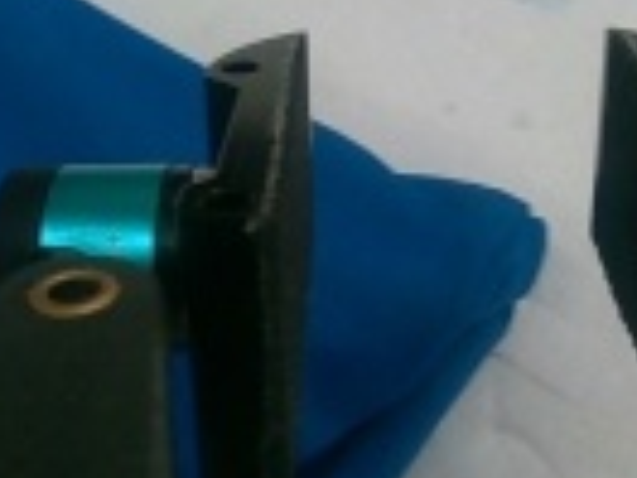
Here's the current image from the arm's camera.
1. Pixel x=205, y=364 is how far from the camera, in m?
0.084
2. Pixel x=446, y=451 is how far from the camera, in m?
0.152
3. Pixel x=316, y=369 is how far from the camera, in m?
0.154
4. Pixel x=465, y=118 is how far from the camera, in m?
0.179
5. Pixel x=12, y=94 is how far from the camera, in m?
0.179
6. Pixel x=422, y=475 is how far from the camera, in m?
0.150
